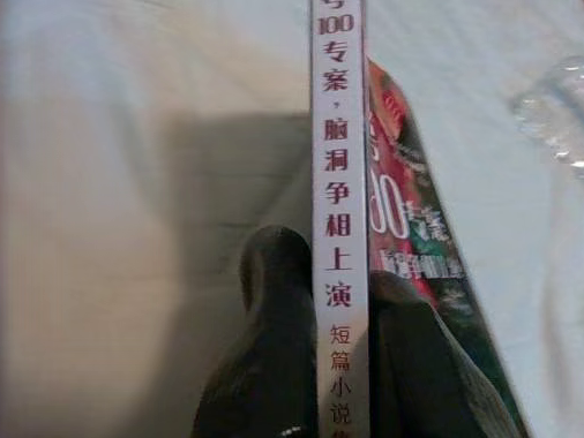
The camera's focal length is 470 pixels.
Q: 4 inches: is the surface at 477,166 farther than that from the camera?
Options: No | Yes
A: Yes
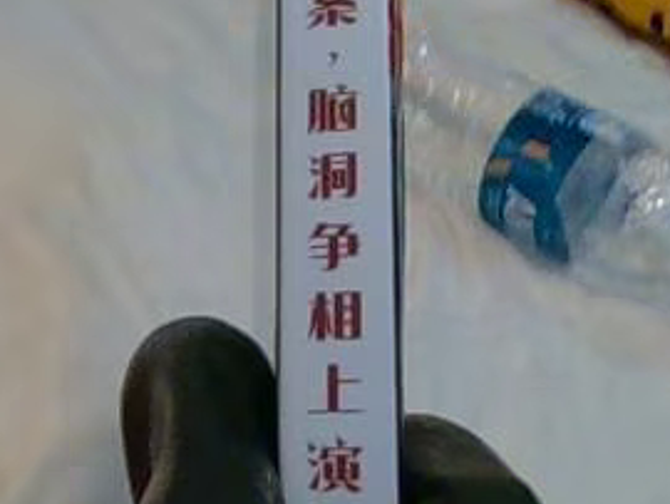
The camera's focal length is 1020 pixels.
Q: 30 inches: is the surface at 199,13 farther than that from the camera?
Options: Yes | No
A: No
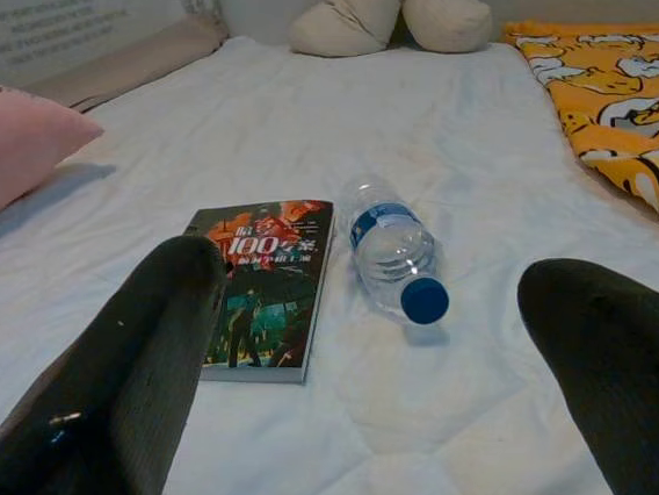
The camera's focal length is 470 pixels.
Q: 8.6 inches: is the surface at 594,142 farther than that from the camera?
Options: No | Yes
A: Yes
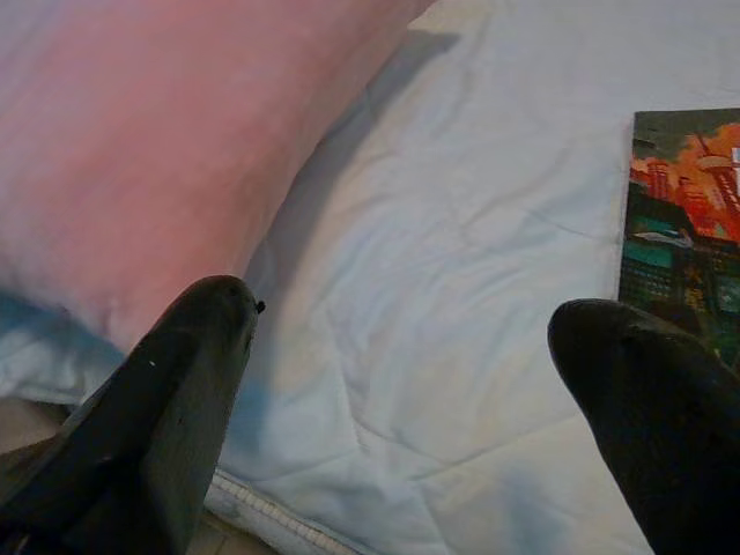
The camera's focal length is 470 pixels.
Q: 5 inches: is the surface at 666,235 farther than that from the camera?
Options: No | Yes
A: Yes
